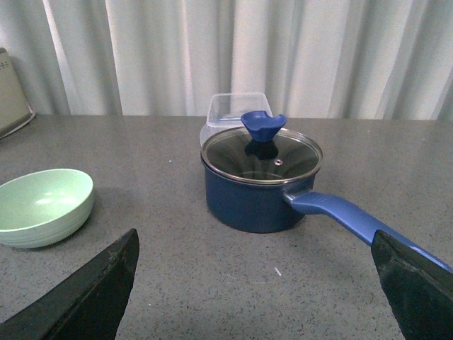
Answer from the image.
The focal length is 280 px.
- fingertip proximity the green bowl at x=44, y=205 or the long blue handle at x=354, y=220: the long blue handle
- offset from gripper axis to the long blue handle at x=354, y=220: right 10.7 cm, down 9.3 cm
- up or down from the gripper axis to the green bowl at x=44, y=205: down
